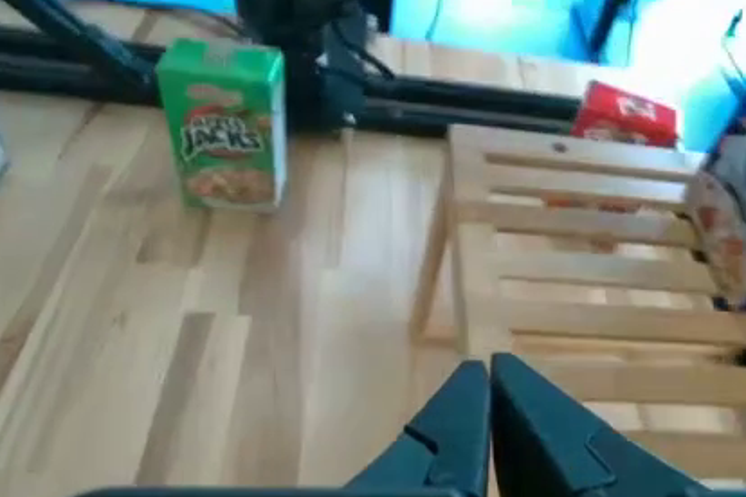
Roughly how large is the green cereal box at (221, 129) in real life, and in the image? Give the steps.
Actual size ≈ 12.3 cm
Opposite edges: (220, 41), (223, 207)
Size in pixels = √((223 − 220)² + (207 − 41)²) = 166 px
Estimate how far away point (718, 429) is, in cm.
40.1
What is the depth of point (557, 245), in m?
0.265
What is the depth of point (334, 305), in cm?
42.1
